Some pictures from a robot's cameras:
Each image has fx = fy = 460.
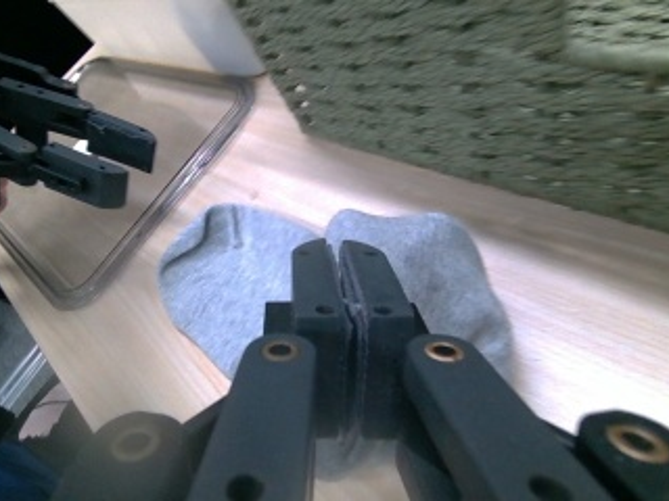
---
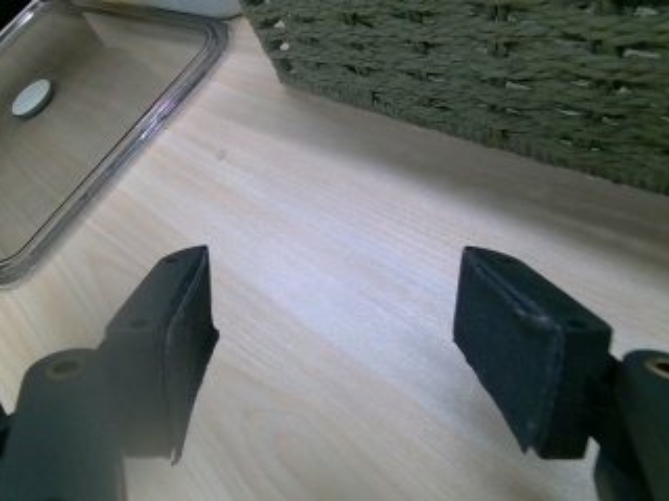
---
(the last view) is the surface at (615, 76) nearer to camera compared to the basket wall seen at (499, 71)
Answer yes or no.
yes
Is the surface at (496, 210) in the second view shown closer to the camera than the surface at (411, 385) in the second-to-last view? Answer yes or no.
no
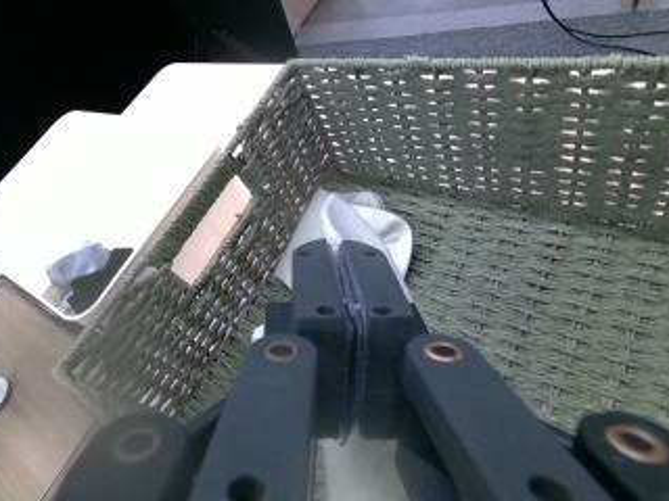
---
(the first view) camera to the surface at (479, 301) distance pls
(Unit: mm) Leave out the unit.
150
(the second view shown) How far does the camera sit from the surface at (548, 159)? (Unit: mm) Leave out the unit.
156
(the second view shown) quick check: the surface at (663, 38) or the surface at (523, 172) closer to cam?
surface at (663, 38)
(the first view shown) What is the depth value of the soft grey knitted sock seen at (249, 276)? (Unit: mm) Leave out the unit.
222
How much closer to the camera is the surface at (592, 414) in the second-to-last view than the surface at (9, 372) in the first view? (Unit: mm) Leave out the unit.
1168
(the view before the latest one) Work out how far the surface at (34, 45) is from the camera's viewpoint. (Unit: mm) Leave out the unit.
378
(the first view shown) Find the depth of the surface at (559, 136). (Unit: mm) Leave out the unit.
158
